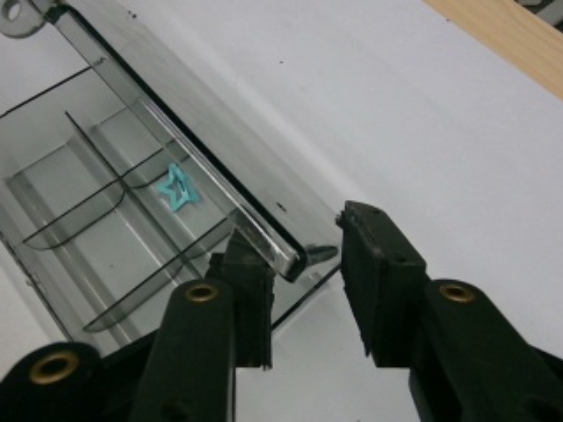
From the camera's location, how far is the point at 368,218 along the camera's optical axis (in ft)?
0.312

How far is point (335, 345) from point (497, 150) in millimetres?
184

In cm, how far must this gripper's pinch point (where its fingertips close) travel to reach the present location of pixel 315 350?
12.2

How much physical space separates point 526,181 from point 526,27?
7.75 inches

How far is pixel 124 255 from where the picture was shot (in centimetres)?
22.3

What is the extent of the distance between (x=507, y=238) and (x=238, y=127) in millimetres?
194

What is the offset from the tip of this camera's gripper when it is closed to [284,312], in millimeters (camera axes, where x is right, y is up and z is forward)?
(-6, -49, 106)

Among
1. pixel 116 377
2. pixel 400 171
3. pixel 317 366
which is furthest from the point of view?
pixel 400 171

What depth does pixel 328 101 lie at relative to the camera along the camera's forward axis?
11.17 inches

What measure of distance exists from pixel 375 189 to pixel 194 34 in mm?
190

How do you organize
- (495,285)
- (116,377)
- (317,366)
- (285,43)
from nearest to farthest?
(116,377) → (317,366) → (495,285) → (285,43)

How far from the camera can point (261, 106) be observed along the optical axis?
0.911ft

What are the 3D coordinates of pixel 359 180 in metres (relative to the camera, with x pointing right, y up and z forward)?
(0.053, 0.021, 0.259)

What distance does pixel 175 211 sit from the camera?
0.235 m

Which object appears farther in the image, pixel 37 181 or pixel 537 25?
pixel 537 25

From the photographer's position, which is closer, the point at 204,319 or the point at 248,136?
the point at 204,319

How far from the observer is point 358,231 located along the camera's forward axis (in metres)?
0.091

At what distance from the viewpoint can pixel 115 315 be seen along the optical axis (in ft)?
0.682

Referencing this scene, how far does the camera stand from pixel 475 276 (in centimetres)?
23.7

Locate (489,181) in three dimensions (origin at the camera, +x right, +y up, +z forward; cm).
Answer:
(14.4, 2.0, 26.6)

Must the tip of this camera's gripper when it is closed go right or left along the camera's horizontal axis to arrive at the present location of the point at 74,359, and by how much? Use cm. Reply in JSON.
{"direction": "left", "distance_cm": 4.0}

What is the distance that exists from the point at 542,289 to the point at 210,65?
0.274 metres

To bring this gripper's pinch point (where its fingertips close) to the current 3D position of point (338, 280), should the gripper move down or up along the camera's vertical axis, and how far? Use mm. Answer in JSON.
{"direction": "down", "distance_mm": 33}

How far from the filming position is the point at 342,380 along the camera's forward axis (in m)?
0.207

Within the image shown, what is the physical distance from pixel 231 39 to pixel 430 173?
0.185 m

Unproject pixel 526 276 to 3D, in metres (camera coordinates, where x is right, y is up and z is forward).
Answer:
(0.154, -0.041, 0.240)
